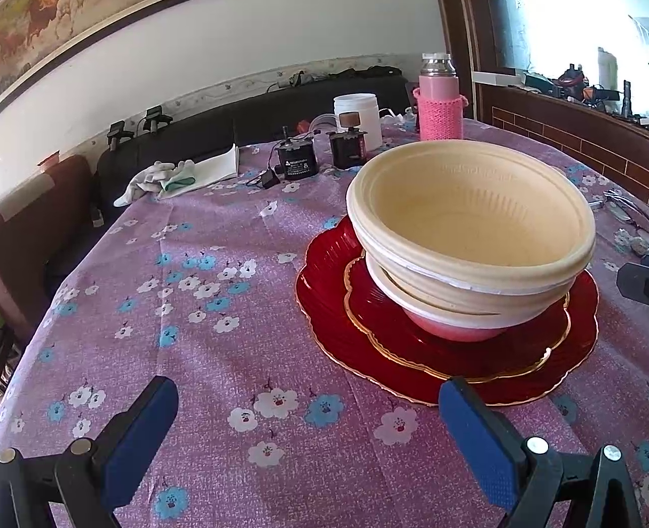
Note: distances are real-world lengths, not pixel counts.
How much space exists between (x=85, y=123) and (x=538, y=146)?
213.0cm

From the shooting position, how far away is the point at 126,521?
10.3cm

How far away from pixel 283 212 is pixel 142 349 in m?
0.222

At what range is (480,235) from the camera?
192 millimetres

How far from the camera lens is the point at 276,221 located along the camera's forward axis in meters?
0.364

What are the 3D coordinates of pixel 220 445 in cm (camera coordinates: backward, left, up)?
(-15.0, 6.0, -10.5)

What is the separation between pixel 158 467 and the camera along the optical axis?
13.7 centimetres

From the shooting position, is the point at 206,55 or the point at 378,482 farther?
the point at 206,55

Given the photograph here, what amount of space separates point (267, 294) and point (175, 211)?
321mm

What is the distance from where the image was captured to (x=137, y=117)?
1400 mm

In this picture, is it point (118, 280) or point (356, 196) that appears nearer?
point (356, 196)

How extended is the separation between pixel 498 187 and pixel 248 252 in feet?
0.771

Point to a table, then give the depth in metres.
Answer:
(210, 351), 0.212 metres

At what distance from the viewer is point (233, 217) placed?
0.399 metres

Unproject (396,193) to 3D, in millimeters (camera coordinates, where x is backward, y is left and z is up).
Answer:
(-191, -46, 45)

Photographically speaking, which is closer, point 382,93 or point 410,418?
point 410,418

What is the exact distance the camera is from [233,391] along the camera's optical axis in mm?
184

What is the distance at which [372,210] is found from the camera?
157mm
